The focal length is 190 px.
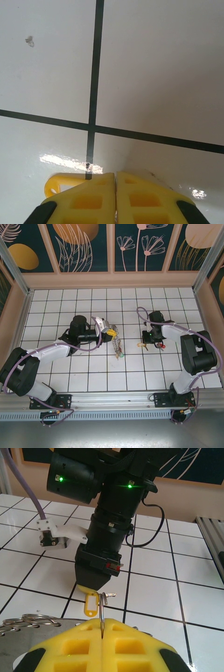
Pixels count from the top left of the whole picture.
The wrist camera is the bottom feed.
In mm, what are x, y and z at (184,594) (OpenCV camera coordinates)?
(141, 67, 368)

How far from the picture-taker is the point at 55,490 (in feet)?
0.75

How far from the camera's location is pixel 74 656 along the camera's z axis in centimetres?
5.9

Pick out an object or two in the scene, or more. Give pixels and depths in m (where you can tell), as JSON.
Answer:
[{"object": "silver key", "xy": [111, 595]}, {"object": "yellow key tag", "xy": [90, 604], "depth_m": 0.319}]

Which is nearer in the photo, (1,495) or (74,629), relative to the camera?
(74,629)

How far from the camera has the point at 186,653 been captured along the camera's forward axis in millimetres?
276

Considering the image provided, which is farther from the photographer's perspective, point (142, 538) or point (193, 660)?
point (142, 538)

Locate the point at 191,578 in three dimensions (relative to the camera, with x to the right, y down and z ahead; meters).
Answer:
(0.172, 0.039, 0.407)

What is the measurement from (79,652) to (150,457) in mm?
208

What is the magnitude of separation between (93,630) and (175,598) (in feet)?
1.01

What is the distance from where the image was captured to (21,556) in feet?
1.31

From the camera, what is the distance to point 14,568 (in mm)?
369

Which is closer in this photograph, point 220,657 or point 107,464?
point 107,464

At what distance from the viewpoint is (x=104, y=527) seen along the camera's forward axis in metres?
0.25

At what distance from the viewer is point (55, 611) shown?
11.96 inches

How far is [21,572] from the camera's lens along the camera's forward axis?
362mm

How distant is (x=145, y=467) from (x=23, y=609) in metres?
0.28

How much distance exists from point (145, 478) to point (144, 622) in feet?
0.71
